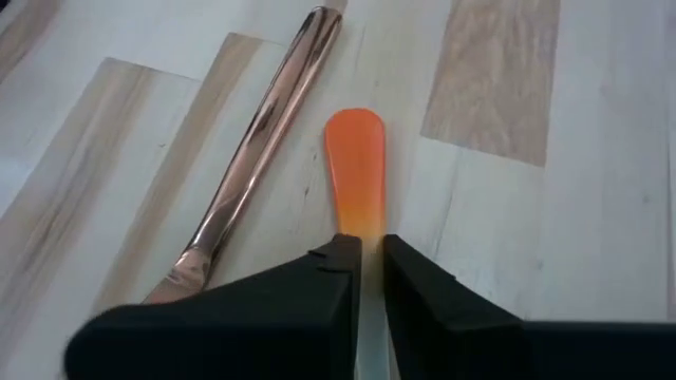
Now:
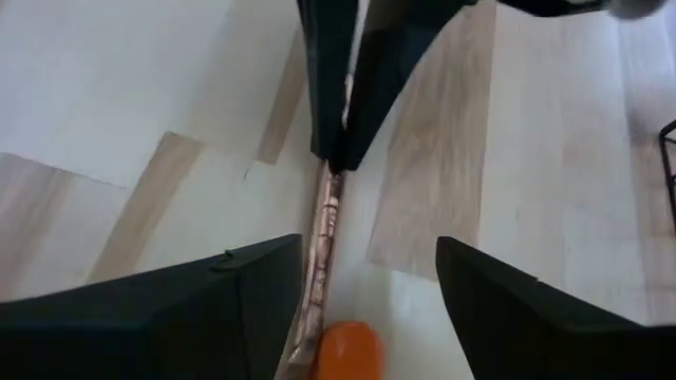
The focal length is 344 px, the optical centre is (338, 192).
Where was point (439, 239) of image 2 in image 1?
on the gripper
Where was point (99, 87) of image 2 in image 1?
out of view
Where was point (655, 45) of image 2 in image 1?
out of view
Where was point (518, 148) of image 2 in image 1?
out of view
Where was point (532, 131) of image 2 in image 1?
out of view
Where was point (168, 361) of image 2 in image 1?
on the gripper
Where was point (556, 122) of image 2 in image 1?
out of view
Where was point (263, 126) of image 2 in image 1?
out of view
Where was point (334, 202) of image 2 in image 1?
moved
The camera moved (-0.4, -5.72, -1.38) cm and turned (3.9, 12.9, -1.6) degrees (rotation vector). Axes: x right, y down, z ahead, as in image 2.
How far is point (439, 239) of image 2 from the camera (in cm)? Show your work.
Match in image 1: it moves with the camera, so can't triangulate
Depth ≈ 10.6 cm
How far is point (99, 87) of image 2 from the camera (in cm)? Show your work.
Match in image 1: out of view, so can't triangulate
Depth ≈ 13.1 cm
